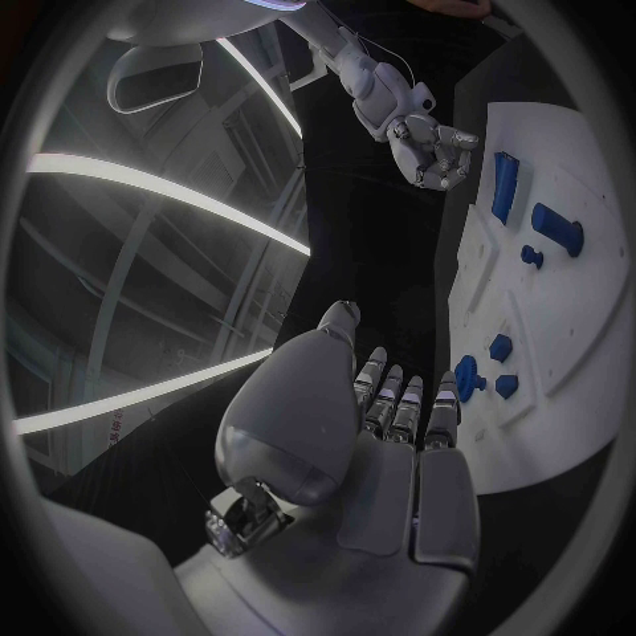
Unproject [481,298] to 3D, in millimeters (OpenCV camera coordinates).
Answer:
(265, -27, 223)

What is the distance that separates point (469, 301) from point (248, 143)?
3565 millimetres

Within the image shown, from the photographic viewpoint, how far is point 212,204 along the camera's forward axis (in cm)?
147.8

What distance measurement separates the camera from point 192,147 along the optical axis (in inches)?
67.58

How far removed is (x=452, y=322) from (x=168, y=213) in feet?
9.28

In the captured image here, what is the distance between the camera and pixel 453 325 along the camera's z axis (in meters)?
0.32

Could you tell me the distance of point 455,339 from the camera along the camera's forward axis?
0.989 feet

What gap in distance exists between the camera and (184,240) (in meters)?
1.94

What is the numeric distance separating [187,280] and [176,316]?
43.2cm

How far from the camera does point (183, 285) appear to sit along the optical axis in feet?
6.71

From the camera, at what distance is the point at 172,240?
1.80 metres

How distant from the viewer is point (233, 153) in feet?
7.39

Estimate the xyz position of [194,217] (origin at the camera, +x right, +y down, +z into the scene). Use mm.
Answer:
(-1749, -1120, 1965)

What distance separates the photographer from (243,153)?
7.852 feet

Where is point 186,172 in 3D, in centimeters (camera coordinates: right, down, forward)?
(-187.8, -163.7, 176.4)
